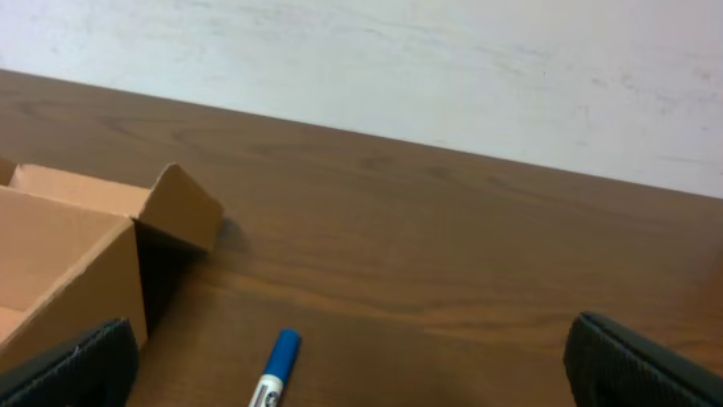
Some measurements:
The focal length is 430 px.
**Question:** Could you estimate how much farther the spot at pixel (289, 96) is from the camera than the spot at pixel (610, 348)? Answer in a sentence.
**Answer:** The camera's distance to the spot at pixel (289, 96) is greater than its distance to the spot at pixel (610, 348) by 50.8 cm.

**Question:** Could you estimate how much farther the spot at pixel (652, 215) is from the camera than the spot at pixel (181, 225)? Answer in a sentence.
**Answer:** The camera's distance to the spot at pixel (652, 215) is greater than its distance to the spot at pixel (181, 225) by 28.7 cm.

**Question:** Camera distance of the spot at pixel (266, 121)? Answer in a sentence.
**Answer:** The scene depth at the spot at pixel (266, 121) is 59.9 cm.

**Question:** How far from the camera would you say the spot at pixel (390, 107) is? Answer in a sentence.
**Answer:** The spot at pixel (390, 107) appears at a camera distance of 59.9 cm.

